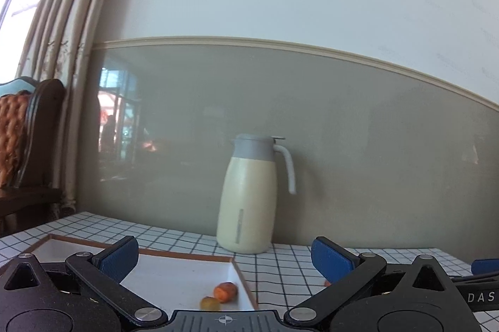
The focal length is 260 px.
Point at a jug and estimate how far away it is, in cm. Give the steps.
Pixel: (248, 202)
Endpoints: (247, 253), (269, 136)
Size in pixels = √((269 - 247)² + (253 - 136)²) = 119 px
Real size ≈ 27.2 cm
Distance from the camera = focal length · real size / size in pixels = 260 · 27.2 / 119 = 59.4 cm
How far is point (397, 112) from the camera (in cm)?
67.7
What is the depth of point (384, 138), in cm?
68.5
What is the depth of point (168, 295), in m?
0.360
